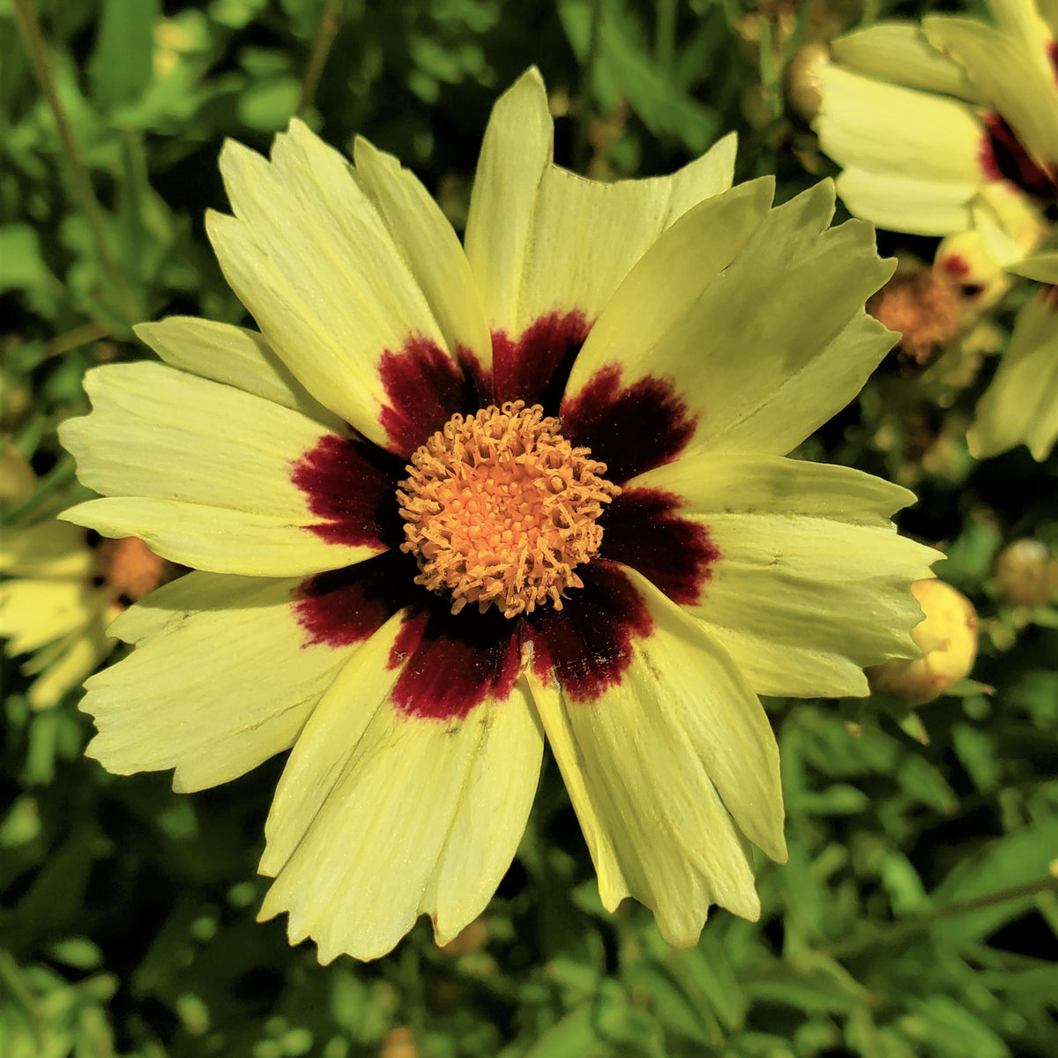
The direct distance between the spot at (1017, 5) and the flower @ (499, 520) works out to 46 millimetres.
The direct distance between the spot at (835, 347) and the spot at (280, 186) works out to 32 millimetres.
The distance from the camera to the flower @ (499, 520) is 88 millimetres.
Looking through the camera, the spot at (727, 608) is about 86 millimetres away.
Relative to the camera, the spot at (835, 347) sits at a depth of 83 millimetres.
